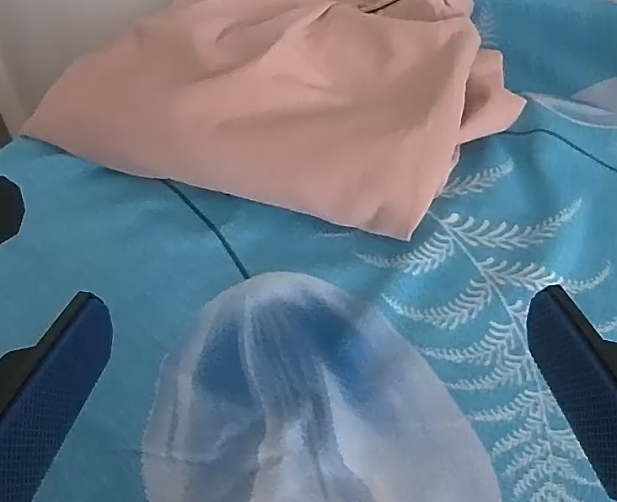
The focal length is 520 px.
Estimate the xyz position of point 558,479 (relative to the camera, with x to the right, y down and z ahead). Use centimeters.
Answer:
(7.9, 7.8, 14.7)

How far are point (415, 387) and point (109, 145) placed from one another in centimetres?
21.2

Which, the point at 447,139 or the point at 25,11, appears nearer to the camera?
the point at 447,139

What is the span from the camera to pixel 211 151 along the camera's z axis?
0.799 ft

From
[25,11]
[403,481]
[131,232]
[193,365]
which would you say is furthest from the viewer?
[25,11]

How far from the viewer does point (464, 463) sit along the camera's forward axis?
0.159 m

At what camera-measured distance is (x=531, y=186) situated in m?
0.239

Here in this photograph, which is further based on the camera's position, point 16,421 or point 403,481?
point 403,481

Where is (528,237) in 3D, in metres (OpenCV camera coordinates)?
(0.097, -0.003, 0.219)

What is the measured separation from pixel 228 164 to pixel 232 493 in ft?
0.479

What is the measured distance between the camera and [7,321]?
8.97 inches

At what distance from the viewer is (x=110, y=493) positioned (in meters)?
0.166

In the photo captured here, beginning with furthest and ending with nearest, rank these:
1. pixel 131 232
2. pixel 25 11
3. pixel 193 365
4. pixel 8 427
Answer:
pixel 25 11 → pixel 131 232 → pixel 193 365 → pixel 8 427

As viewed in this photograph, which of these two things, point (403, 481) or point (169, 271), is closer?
point (403, 481)

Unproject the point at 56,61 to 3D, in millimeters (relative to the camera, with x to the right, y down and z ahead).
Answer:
(-488, -346, 878)

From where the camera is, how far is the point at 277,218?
0.255m

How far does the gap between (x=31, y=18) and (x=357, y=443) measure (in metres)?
0.993

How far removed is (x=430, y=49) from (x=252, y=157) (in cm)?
11.4

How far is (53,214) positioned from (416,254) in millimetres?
205

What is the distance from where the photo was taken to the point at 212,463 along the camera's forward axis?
0.172 meters

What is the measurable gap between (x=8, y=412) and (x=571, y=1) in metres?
0.378

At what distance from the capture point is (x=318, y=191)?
0.226m

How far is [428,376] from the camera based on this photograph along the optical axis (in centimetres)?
18.5
